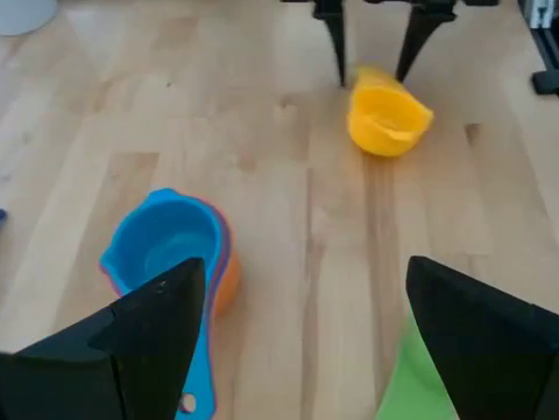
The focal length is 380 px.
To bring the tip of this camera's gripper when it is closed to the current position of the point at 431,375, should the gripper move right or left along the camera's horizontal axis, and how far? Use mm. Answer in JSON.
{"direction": "right", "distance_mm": 85}

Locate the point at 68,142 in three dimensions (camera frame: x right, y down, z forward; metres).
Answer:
(-0.212, -0.067, 0.374)

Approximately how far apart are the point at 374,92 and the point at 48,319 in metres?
0.320

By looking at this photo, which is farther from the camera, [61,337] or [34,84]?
[34,84]

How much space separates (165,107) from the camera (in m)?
0.390

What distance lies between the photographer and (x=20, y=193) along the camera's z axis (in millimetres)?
346

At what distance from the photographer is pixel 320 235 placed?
0.987 ft

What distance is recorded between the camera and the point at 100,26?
0.475 meters

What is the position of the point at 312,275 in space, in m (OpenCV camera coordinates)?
(0.025, 0.049, 0.284)

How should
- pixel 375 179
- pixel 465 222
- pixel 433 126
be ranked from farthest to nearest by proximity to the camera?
1. pixel 433 126
2. pixel 375 179
3. pixel 465 222

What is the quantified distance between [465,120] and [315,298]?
22.0 centimetres

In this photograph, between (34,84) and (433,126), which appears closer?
(433,126)

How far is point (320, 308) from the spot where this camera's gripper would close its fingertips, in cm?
17.0

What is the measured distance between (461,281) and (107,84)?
432 mm

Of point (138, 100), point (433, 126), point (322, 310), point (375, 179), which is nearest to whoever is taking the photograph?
point (322, 310)

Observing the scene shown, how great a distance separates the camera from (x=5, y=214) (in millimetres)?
333

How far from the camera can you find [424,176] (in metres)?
0.322

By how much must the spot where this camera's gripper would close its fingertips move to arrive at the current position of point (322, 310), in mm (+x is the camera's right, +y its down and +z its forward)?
(22, 52, 160)

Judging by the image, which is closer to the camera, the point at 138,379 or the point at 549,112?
the point at 138,379

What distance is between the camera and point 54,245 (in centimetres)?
31.4

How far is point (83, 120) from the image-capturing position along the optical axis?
1.278ft

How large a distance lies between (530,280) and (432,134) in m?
0.146

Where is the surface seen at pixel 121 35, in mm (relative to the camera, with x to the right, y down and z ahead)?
(-195, -215, 462)

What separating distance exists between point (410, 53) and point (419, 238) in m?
0.172

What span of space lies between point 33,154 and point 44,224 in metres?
0.090

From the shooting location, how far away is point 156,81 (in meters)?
0.413

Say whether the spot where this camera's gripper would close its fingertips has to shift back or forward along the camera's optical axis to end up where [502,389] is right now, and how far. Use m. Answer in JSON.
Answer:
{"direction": "back", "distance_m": 0.040}
